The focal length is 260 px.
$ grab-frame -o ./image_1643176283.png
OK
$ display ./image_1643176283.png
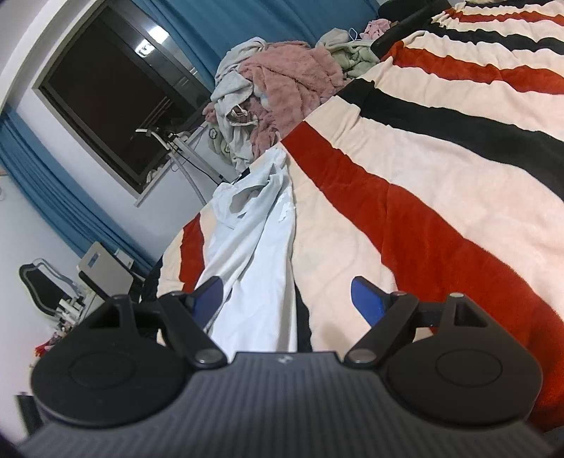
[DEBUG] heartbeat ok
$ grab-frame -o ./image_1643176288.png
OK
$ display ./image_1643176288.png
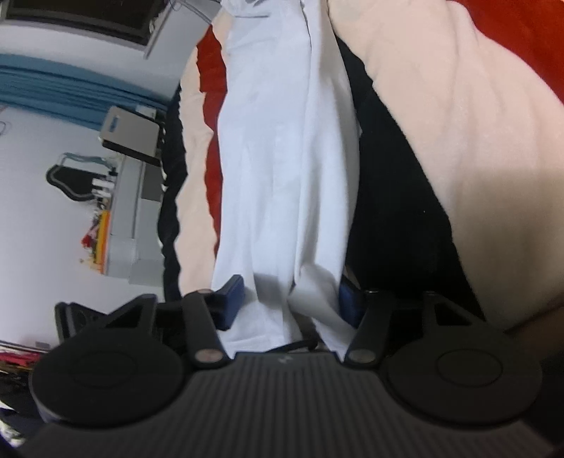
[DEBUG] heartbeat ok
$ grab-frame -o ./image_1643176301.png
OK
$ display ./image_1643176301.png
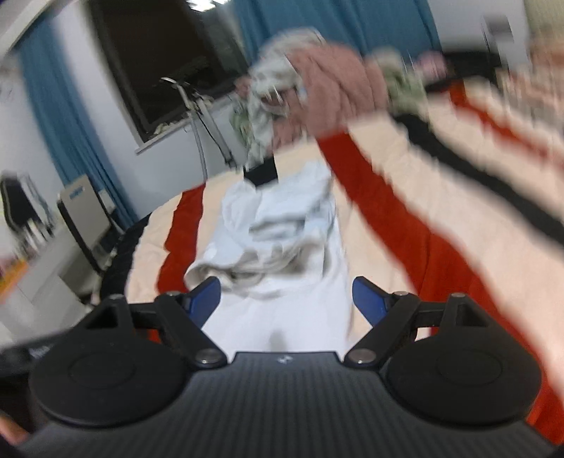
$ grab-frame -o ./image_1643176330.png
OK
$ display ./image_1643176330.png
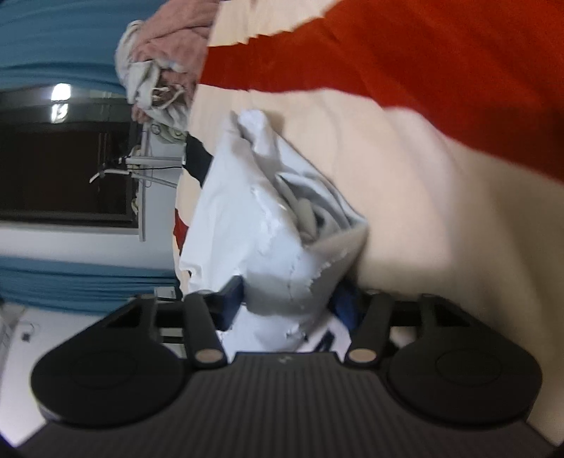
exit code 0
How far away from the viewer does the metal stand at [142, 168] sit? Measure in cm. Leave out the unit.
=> 134.9
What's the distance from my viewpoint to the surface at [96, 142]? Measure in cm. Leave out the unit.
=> 146.8
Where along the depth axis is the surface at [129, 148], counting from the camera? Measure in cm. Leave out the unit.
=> 158.7
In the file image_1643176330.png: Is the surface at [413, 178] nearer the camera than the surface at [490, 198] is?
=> nope
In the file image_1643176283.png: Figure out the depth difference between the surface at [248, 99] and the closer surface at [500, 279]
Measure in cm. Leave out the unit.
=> 109.4
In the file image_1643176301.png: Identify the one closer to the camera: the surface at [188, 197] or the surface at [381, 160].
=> surface at [381, 160]
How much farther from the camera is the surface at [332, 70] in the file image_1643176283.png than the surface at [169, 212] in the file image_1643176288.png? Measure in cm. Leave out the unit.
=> 69.2
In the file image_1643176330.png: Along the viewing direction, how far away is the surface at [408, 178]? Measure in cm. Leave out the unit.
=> 11.2
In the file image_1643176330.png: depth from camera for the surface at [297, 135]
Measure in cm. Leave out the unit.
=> 20.0
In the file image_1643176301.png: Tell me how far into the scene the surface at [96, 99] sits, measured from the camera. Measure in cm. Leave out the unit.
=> 147.3
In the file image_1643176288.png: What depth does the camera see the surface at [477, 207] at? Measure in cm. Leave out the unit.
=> 12.0
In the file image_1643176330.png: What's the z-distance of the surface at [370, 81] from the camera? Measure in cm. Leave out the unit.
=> 13.1
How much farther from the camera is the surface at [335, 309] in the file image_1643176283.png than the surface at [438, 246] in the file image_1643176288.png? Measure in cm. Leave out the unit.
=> 13.1
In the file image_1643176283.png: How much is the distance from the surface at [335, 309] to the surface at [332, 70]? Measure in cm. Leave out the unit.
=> 125.1
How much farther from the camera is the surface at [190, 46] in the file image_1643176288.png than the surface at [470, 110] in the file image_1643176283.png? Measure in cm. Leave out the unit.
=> 117.4
